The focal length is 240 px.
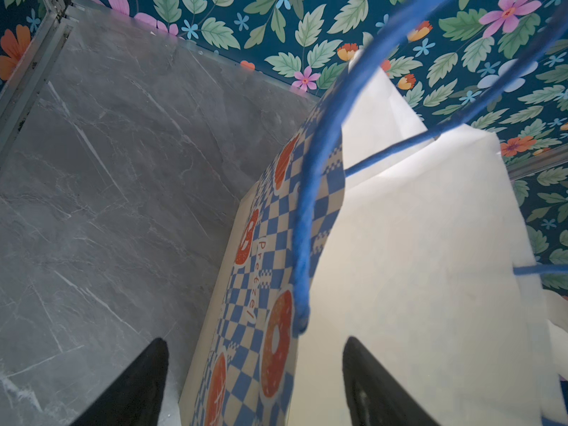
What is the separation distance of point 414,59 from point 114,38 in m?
0.56

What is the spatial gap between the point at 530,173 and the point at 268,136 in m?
0.83

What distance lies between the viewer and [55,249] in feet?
0.87

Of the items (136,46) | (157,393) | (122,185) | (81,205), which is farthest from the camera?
(136,46)

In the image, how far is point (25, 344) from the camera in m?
0.23

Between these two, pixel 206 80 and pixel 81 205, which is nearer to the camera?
pixel 81 205

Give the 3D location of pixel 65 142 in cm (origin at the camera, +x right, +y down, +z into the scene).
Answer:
(-30.7, -9.2, 30.2)

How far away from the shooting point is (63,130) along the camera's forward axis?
0.30m

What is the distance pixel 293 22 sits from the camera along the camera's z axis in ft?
1.44

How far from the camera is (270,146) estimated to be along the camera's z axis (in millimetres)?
457

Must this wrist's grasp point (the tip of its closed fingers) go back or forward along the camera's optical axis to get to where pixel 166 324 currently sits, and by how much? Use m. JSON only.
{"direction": "forward", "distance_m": 0.202}

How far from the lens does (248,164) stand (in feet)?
1.39

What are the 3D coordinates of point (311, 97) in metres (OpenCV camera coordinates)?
(0.060, -0.245, 0.553)

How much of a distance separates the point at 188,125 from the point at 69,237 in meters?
0.23

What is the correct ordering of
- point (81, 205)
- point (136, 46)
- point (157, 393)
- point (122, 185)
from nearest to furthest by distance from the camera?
point (157, 393) < point (81, 205) < point (122, 185) < point (136, 46)

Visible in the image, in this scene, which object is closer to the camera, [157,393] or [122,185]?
[157,393]

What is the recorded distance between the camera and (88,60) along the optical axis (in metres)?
0.35

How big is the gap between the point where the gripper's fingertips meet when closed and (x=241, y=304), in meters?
0.08

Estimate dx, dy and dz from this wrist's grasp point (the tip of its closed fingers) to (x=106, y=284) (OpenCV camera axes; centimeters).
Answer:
(-21.5, 3.4, 18.5)

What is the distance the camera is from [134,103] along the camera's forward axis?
1.188 feet

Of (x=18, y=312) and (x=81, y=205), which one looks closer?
(x=18, y=312)

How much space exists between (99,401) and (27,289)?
0.32m

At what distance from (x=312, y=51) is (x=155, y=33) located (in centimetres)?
30.2

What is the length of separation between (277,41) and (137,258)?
444mm

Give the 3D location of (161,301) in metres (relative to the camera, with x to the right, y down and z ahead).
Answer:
(-0.164, 0.110, 0.300)

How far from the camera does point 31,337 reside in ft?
0.77

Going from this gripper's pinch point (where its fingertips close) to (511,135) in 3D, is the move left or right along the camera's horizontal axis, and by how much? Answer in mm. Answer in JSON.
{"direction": "right", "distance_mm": 587}
